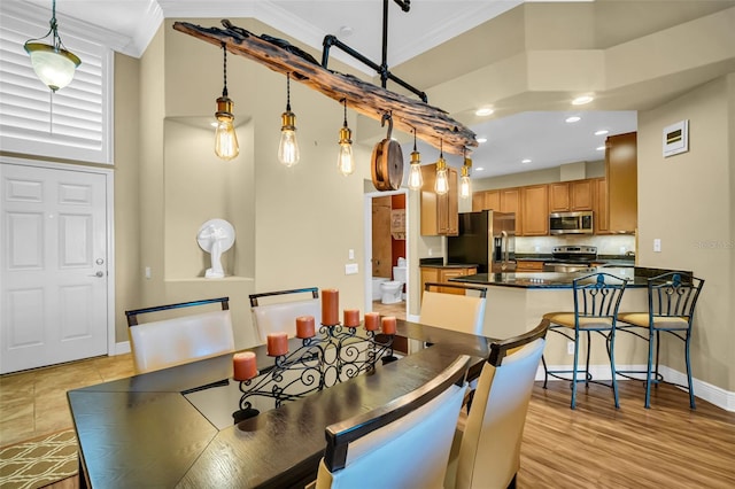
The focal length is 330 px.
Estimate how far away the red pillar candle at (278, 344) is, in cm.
127.1
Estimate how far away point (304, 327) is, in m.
1.44
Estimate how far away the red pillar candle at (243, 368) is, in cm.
110.4
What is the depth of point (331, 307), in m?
1.49
